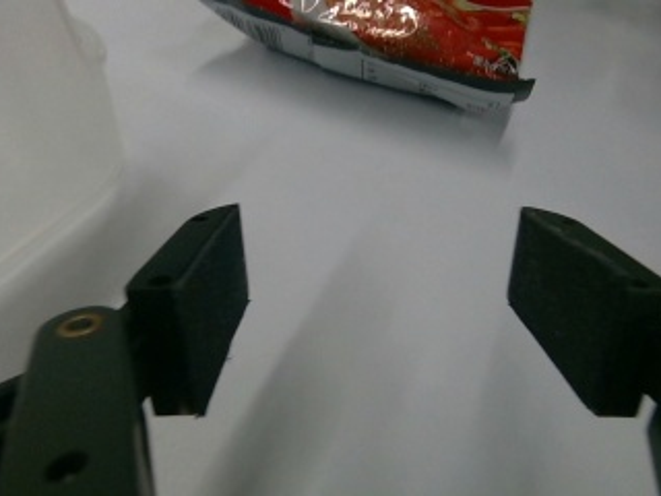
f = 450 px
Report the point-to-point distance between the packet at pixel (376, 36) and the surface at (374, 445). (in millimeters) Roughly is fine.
~162 millimeters
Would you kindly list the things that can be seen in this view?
Red shiny packet, whitish container, black gripper jaws, white surface
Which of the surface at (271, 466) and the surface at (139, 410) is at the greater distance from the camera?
the surface at (271, 466)
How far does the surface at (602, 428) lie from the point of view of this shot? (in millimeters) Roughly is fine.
~141 millimeters
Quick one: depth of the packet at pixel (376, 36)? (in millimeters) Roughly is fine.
~193 millimeters
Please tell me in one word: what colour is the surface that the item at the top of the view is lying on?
White
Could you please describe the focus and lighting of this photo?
The photo is slightly soft and grainy, with dim, diffuse lighting and faint shadows.
